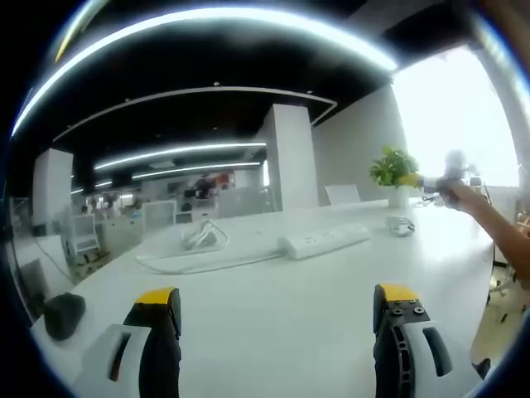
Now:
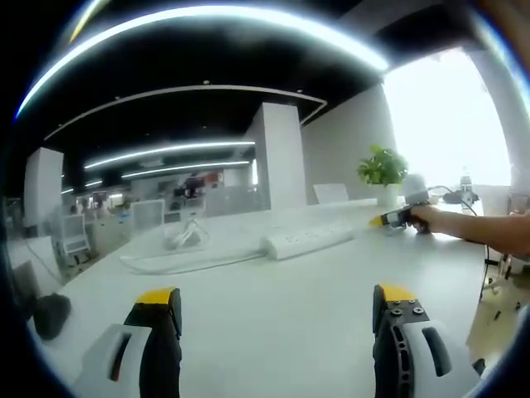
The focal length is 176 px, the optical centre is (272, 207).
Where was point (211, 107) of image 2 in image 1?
[221, 108]
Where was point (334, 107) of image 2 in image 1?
[344, 108]
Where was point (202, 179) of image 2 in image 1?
[213, 180]
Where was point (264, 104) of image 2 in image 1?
[275, 106]
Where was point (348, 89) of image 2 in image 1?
[357, 90]
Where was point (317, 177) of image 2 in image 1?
[328, 179]
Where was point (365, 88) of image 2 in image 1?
[375, 88]
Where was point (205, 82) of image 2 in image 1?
[215, 84]
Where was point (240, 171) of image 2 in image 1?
[251, 172]
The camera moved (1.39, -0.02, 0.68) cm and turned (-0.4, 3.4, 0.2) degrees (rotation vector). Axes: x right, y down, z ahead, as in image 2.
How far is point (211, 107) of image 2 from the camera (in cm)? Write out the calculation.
In image 1: (221, 108)
Lens distortion: too large to triangulate
Estimated depth ≈ 293.2 cm
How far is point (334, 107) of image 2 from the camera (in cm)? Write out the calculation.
In image 1: (344, 108)
Lens distortion: too large to triangulate
Estimated depth ≈ 232.8 cm
